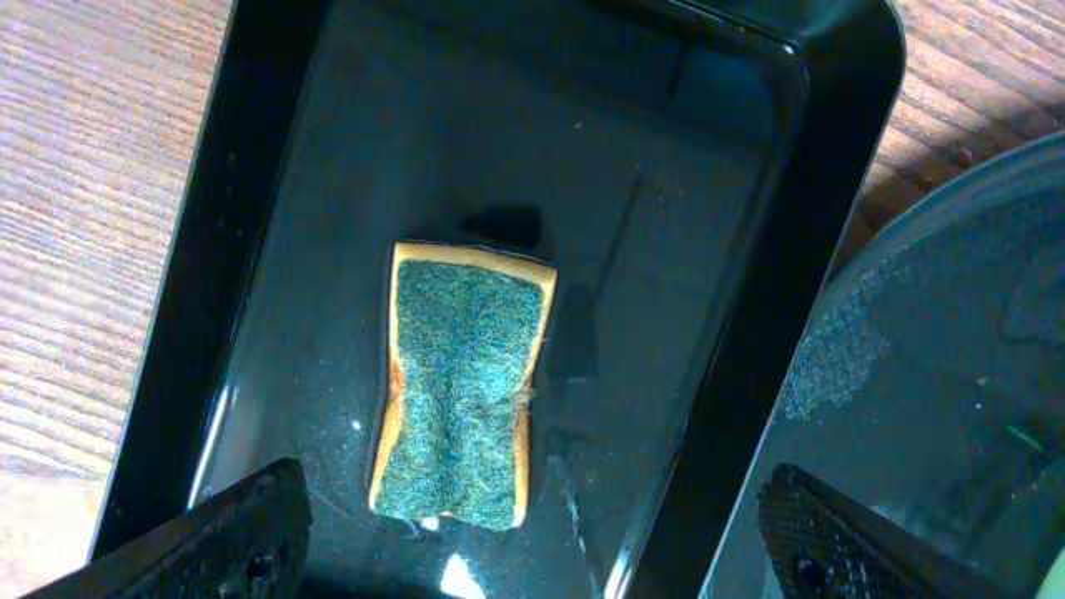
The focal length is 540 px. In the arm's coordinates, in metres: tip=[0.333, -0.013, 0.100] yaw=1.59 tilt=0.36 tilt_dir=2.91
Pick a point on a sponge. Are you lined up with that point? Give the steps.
Sponge: pixel (461, 386)
Where the gripper would land: (511, 377)
Offset right in the picture: about -0.016 m
Offset up in the picture: about -0.003 m
Picture right, in the arm's axes = (cos(yaw), sin(yaw)) = (cos(1.59), sin(1.59)) = (-0.019, 1.000)
Picture up, in the arm's axes = (-sin(yaw), cos(yaw)) = (-1.000, -0.019)
Move = offset right * picture right + offset up * picture up = -0.016 * (-0.019, 1.000) + (-0.003) * (-1.000, -0.019) = (0.003, -0.016) m
Goal = tip + move = (0.333, -0.013) + (0.003, -0.016) = (0.336, -0.029) m
Distance to move = sqrt(0.003^2 + (-0.016)^2) = 0.016 m
Lined up (within 0.02 m)? 0.016 < 0.02, so yes
